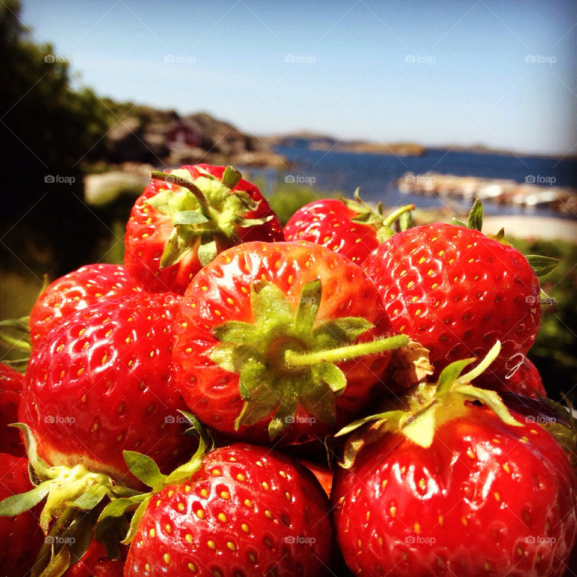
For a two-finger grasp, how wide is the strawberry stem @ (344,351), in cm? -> Best guess: 0.2 cm.
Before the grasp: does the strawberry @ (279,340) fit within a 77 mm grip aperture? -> yes
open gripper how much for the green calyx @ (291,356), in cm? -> roughly 3.0 cm
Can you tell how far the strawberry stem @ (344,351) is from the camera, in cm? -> The camera is 13.7 cm from the strawberry stem @ (344,351).
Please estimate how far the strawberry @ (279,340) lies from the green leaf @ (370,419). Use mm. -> Roughly 20 mm in a straight line.
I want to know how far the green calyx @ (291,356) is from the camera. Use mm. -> About 139 mm from the camera.
